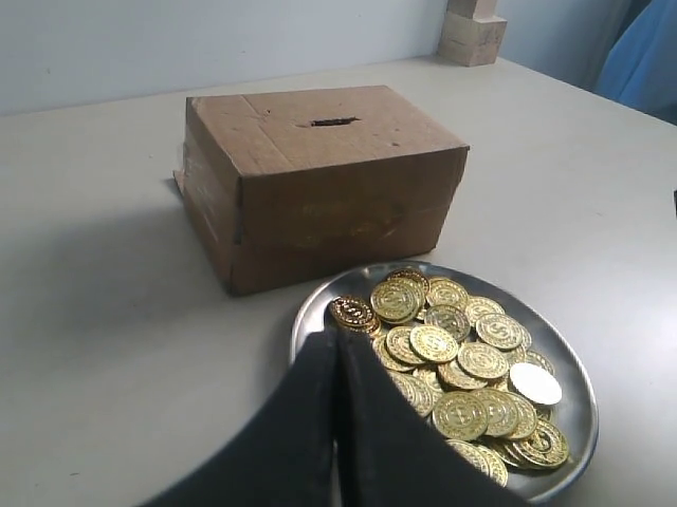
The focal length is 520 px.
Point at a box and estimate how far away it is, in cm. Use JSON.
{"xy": [311, 184], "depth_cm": 36.1}
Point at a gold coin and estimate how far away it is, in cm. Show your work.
Pixel: (434, 343)
Endpoints: (410, 336), (456, 351)
Size in pixels = sqrt((456 - 410)^2 + (351 - 336)^2) = 48 px
Actual size: about 3.3 cm
Distance = focal length * actual size / size in pixels = 520 * 3.3 / 48 = 35.8 cm
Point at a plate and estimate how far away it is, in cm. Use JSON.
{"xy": [577, 419], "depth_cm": 33.4}
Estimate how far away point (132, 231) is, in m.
0.44
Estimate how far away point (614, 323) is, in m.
0.43
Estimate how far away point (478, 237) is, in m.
0.51
